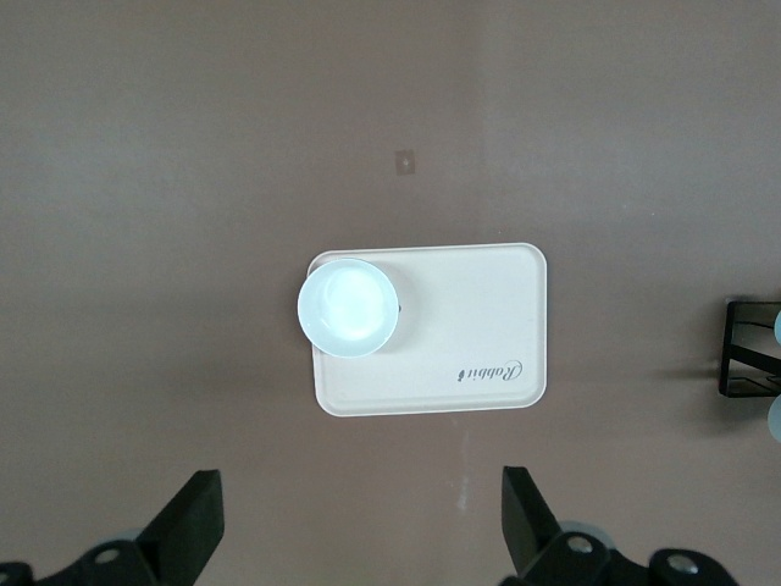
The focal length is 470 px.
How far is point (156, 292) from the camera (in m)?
0.61
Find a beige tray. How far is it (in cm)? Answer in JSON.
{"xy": [487, 316], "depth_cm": 61.8}
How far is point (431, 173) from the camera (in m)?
0.59
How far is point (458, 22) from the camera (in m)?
0.56
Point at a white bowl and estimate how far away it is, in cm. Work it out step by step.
Position in the image: (349, 307)
Endpoints: (298, 308), (399, 308)
Apparent span = 399 - 298 = 101 px
Real span ≈ 12.0 cm
Distance from the camera = focal length · real span / apparent span = 470 · 12.0 / 101 = 55.8 cm
